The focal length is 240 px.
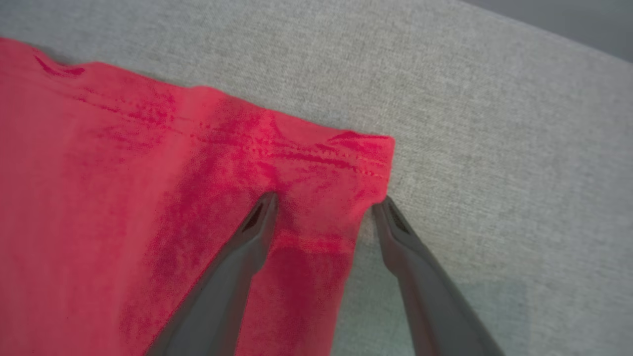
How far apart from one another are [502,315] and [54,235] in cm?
20.3

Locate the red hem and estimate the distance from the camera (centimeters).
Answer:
[321,149], 10.5 centimeters

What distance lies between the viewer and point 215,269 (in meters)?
0.07

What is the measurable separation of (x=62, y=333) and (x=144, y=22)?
0.14m

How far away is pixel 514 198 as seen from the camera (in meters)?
0.11

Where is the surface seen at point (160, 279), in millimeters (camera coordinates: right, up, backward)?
(-64, -42, -98)

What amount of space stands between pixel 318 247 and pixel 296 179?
0.099 ft

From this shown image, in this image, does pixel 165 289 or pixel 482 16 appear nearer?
pixel 165 289

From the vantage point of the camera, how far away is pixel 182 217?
102mm

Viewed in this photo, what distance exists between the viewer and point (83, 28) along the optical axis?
0.11m

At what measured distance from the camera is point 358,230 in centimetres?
10.1

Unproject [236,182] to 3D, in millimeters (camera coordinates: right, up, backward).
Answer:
(-34, -2, -104)

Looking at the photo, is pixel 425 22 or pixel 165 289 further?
pixel 425 22

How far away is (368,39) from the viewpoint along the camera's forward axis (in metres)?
0.12

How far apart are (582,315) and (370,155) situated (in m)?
0.12

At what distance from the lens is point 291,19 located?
116 mm

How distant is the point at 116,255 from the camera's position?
100 mm
